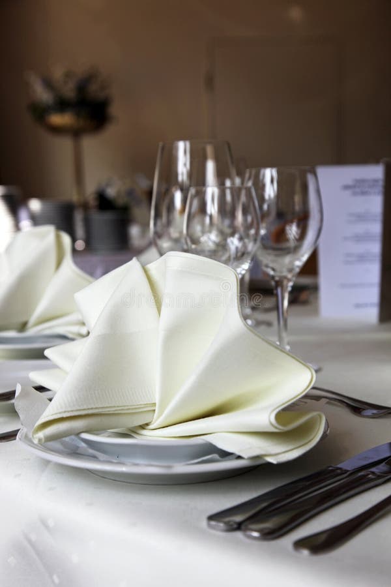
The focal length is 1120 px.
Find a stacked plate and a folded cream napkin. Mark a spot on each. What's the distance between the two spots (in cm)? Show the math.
Stacked plate: pixel (143, 458), depth ~ 87.8 cm
Folded cream napkin: pixel (178, 364), depth ~ 92.8 cm
Gap in the image plane ~ 7.5 cm
Depth gap = 92.8 - 87.8 = 5.0 cm
Straight-line distance = sqrt(gap in the image plane**2 + depth gap**2) = sqrt(7.5**2 + 5.0**2) = 9.0 cm
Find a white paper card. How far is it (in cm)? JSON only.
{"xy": [350, 240], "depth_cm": 155.8}
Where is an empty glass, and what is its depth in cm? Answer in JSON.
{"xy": [286, 227], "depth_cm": 125.6}
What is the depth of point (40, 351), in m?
1.266
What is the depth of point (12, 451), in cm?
95.2
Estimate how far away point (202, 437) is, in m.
0.877
